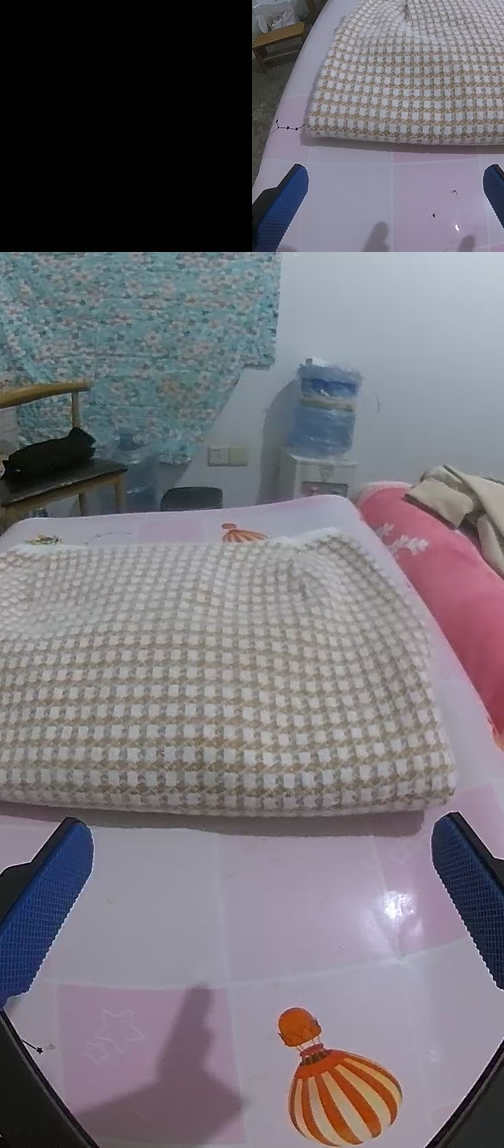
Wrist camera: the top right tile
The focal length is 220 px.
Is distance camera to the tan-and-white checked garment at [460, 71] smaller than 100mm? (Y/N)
N
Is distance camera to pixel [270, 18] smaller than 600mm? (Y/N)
N
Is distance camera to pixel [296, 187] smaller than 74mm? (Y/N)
N
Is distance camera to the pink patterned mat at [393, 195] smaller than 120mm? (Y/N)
N
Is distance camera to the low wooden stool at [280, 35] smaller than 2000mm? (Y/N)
Y
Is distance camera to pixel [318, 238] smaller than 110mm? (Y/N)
N
